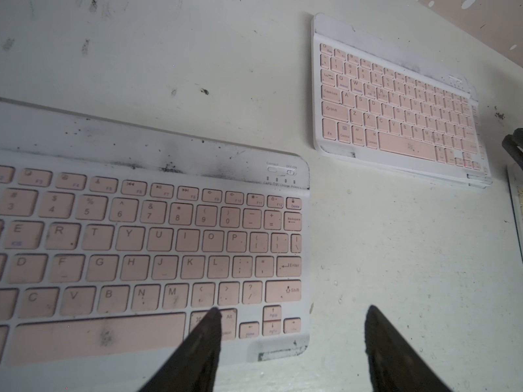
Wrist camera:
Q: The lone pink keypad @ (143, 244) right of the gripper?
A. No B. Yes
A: A
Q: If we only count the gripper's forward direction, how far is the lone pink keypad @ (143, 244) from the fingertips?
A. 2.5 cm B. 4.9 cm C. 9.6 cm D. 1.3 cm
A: B
